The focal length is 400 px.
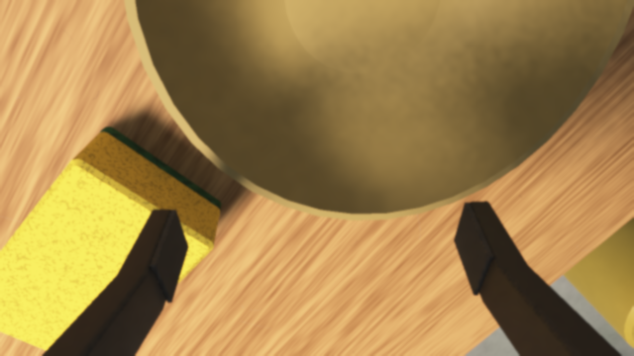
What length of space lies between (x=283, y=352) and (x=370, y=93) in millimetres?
184

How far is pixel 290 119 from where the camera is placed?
174 mm

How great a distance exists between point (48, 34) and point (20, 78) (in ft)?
0.08

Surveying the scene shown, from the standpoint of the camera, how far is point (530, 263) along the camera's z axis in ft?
0.84

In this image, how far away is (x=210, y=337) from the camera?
25.5 centimetres

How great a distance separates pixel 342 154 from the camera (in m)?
0.18

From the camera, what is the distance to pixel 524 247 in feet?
0.81

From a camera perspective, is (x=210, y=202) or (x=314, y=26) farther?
(x=210, y=202)

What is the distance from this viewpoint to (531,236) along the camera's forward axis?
0.803 ft

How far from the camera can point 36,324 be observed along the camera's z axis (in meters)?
0.19

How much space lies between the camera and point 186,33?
0.14 meters

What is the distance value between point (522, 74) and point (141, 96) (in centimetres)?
16.4

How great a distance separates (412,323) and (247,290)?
0.12 meters

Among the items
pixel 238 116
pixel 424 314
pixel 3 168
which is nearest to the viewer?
pixel 238 116

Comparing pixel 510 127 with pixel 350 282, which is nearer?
pixel 510 127

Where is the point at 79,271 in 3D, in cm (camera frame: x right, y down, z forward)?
(-10.3, 4.1, 17.4)

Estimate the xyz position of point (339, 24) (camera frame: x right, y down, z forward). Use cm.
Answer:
(0.9, -6.5, 17.0)
